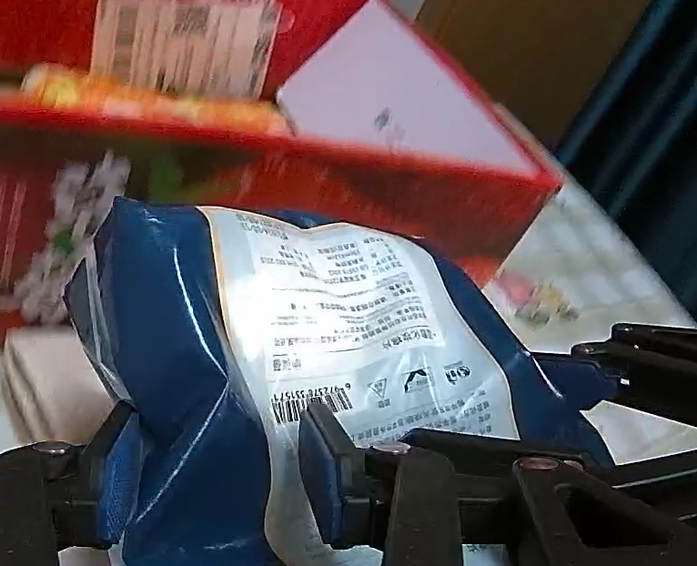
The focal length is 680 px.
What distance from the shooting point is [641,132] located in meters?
1.003

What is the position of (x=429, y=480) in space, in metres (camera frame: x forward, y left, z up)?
(0.100, -0.013, -0.029)

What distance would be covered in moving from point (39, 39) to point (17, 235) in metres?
0.223

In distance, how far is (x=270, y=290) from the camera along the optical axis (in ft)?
0.560

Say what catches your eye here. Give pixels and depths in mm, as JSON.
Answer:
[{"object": "crinkled blue-and-white plastic pack", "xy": [323, 316], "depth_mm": 179}, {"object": "open red cardboard box", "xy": [14, 243], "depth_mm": 233}]

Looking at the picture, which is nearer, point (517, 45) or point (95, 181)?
point (95, 181)

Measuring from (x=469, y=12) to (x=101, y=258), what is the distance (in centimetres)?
80.0

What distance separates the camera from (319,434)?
13.6 centimetres

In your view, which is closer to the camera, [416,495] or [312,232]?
[416,495]

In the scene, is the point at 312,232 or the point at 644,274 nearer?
the point at 312,232

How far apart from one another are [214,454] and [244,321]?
0.114 ft

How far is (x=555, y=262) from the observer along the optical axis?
0.570 m

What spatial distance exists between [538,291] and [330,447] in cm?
42.9

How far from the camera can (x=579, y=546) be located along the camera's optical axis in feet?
0.238

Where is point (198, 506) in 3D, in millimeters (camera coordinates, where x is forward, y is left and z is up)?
(139, 31, -49)

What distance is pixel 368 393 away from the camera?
0.588ft

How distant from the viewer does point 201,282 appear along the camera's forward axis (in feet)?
0.509

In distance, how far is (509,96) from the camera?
95.1 centimetres
